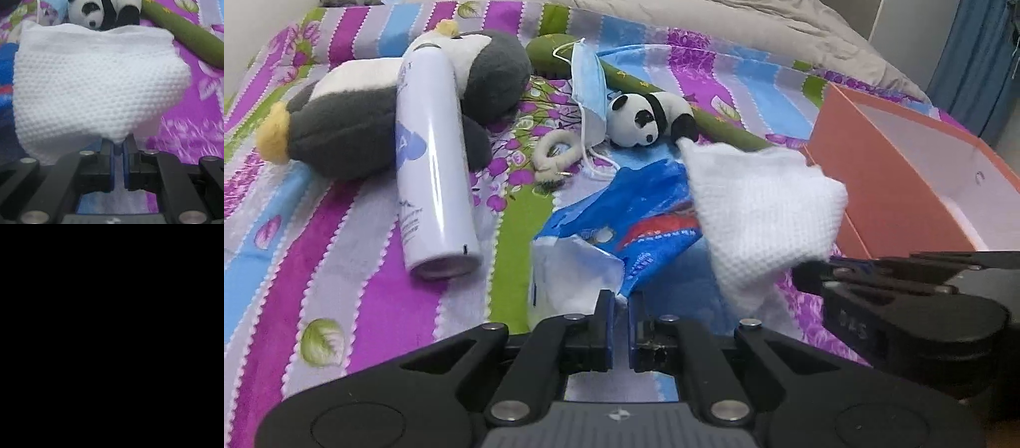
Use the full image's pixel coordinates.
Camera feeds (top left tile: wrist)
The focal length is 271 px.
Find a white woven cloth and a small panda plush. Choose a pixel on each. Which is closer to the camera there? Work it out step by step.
White woven cloth: pixel (92, 84), depth ≈ 14.0 cm
Small panda plush: pixel (103, 8), depth ≈ 35.3 cm
Compare the depths: 14.0 < 35.3
Answer: white woven cloth
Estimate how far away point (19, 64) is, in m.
0.150
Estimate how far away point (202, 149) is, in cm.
22.3
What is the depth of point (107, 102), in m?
0.131
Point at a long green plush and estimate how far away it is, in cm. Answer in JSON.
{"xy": [183, 30], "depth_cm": 34.7}
